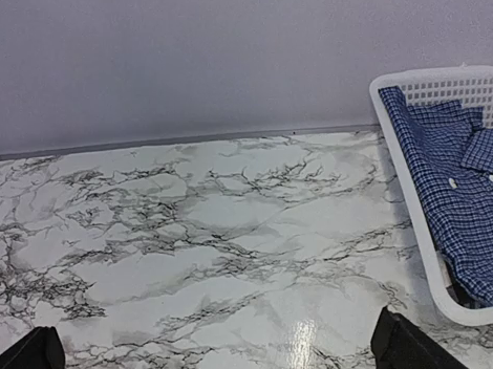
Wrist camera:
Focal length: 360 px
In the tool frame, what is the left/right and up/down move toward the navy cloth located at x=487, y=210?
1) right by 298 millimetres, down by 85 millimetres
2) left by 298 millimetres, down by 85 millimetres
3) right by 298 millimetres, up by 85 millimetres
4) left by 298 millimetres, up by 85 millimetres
1)
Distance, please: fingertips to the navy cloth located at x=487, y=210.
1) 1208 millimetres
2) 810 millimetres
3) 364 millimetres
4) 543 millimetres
3)
